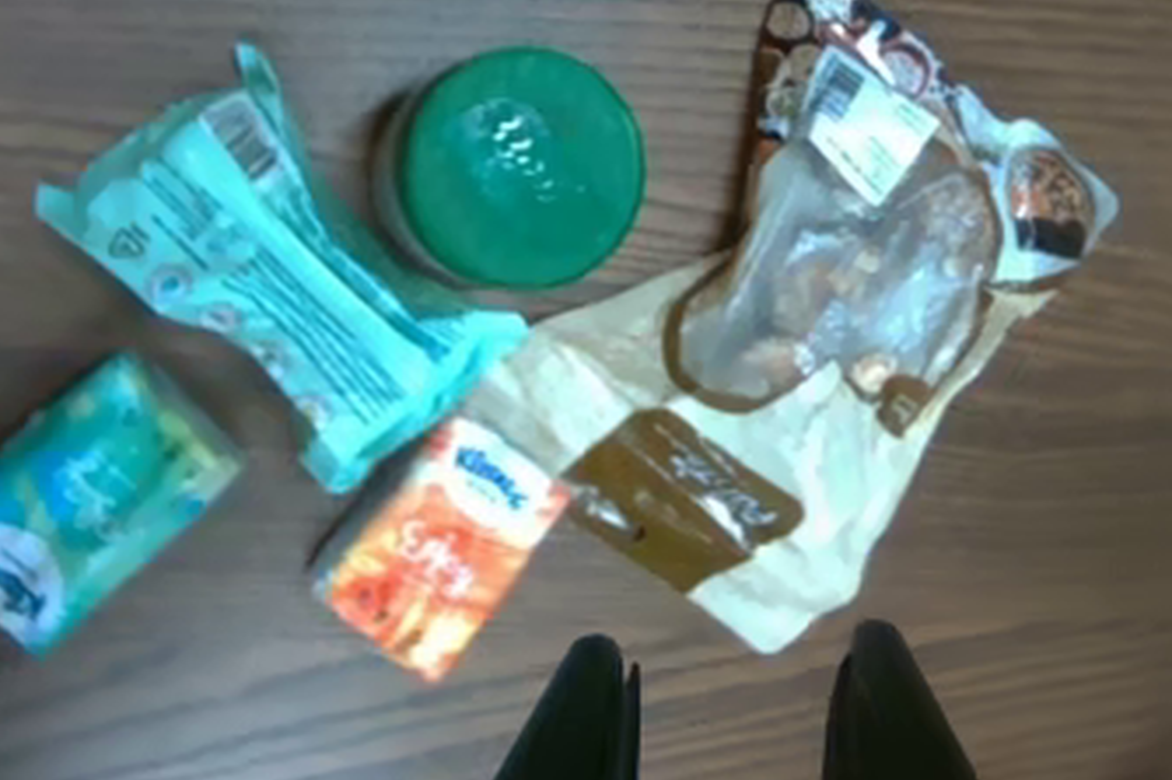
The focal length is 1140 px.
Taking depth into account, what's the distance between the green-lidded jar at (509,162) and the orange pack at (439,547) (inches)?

Estimated: 5 inches.

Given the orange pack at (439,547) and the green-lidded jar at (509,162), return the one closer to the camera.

The green-lidded jar, I think.

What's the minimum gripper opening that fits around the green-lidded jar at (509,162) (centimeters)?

I'd estimate 7 centimeters.

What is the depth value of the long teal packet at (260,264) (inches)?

That's 13 inches.

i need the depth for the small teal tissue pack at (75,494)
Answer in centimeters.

Its depth is about 32 centimeters.

